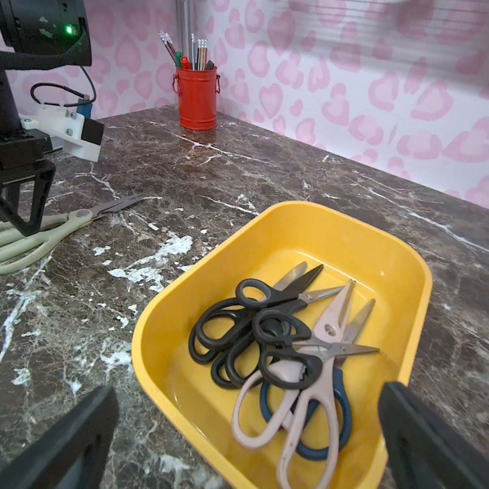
**In the wrist camera image, what side-to-side and up-down translation aligns the tool tip with the blue scissors at (313, 454)?
Options: right by 4cm, up by 11cm | right by 4cm, down by 11cm | left by 4cm, up by 11cm | left by 4cm, down by 11cm**
right by 4cm, down by 11cm

**how far forward along the approach axis is the blue scissors at (313, 454) relative to the finger tips
Options: 17cm | 4cm | 8cm**
4cm

